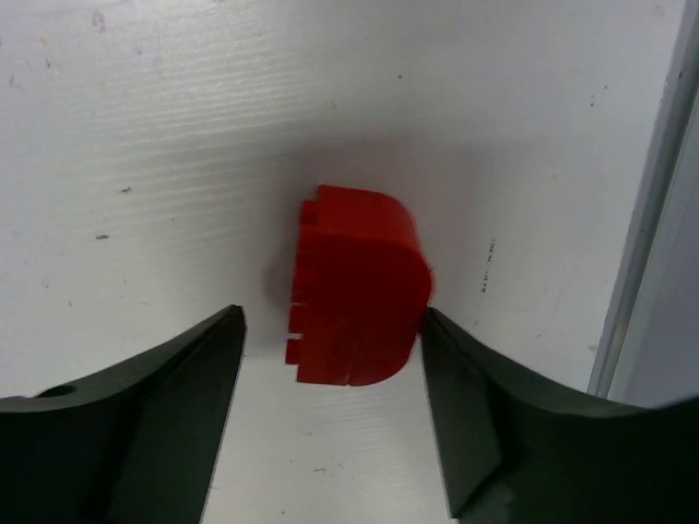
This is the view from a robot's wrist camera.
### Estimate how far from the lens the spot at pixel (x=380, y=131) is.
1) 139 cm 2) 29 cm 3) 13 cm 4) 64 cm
3) 13 cm

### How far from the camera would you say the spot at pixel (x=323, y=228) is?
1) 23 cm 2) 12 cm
2) 12 cm

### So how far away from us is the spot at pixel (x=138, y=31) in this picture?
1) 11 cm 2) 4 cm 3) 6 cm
1) 11 cm

